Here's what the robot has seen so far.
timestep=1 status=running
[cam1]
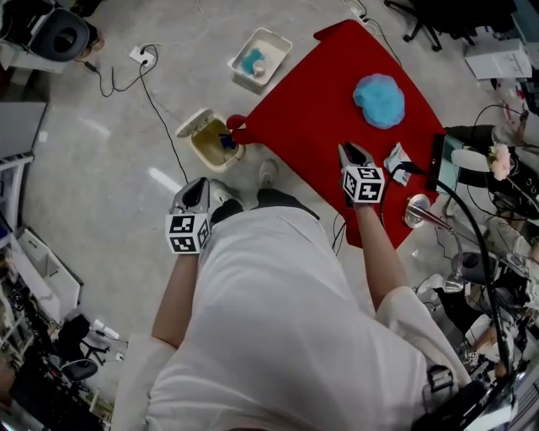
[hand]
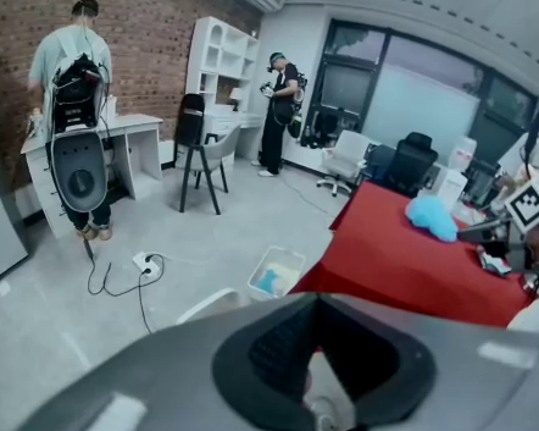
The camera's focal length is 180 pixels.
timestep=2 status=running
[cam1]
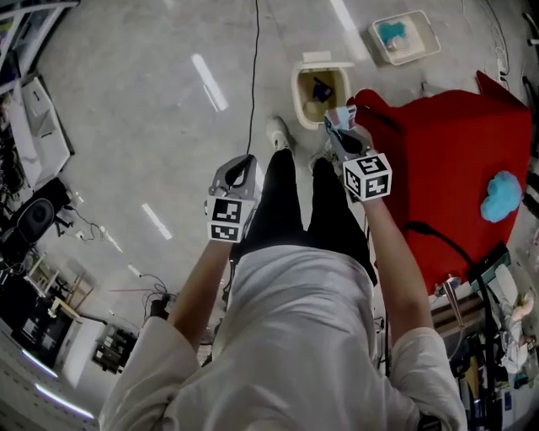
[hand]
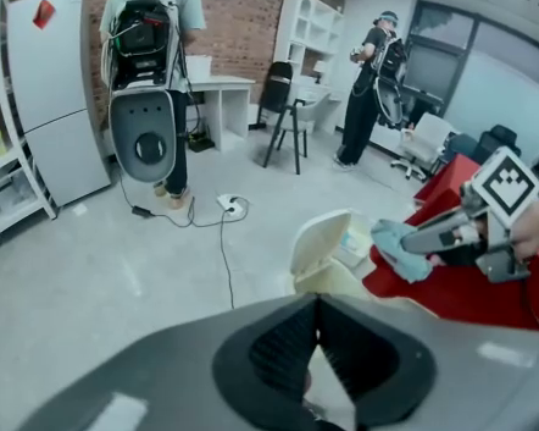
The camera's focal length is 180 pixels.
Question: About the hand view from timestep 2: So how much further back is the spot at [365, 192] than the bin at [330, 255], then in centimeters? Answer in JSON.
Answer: {"answer_cm": 101}

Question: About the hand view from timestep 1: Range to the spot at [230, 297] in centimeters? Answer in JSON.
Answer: {"answer_cm": 46}

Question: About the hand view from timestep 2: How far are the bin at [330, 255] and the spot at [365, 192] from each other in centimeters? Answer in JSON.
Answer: {"answer_cm": 129}

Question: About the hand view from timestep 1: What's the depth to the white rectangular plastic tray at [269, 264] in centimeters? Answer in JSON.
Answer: {"answer_cm": 128}

